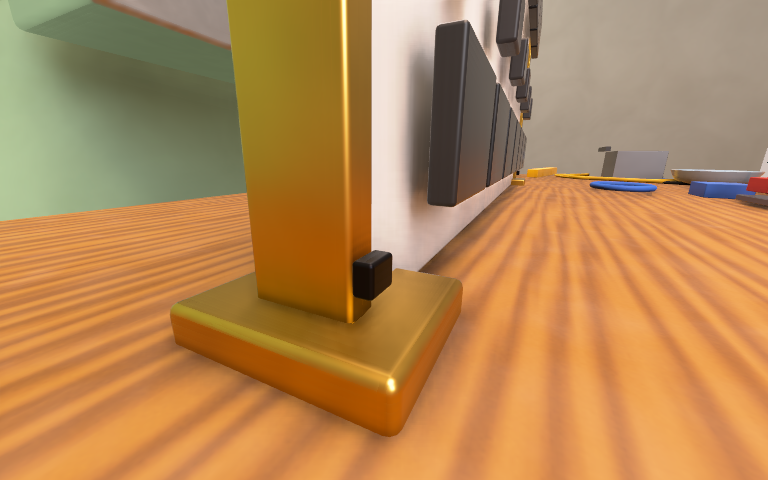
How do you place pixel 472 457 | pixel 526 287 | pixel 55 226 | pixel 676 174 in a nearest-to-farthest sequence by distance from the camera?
pixel 472 457 → pixel 526 287 → pixel 55 226 → pixel 676 174

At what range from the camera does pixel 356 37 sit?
104mm

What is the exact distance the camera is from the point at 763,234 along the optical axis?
0.380m

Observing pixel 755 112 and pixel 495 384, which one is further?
pixel 755 112

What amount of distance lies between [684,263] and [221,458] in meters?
0.365

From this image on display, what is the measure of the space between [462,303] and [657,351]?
0.308ft

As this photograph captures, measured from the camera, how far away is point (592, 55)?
2.371 metres

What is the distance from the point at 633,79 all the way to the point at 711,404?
3.092 metres

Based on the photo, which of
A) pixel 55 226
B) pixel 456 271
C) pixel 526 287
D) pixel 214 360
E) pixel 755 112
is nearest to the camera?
pixel 214 360

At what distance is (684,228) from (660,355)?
0.391m

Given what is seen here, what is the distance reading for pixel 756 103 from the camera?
2.055 metres

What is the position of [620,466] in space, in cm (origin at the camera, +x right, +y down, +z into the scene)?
(7.0, 6.7, 9.0)

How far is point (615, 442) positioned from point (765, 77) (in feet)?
10.899

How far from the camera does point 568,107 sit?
251.4cm

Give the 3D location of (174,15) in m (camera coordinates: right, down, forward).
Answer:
(-0.401, -0.430, 0.580)

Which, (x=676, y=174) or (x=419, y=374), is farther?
(x=676, y=174)

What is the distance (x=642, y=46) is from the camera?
2.235 meters

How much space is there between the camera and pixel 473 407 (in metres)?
0.110

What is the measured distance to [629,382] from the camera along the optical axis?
0.406 feet

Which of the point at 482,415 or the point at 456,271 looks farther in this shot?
the point at 456,271

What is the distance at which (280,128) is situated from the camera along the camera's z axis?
11.9 centimetres

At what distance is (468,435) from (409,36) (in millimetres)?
189

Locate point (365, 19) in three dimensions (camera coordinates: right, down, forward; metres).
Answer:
(-0.007, -0.078, 0.108)
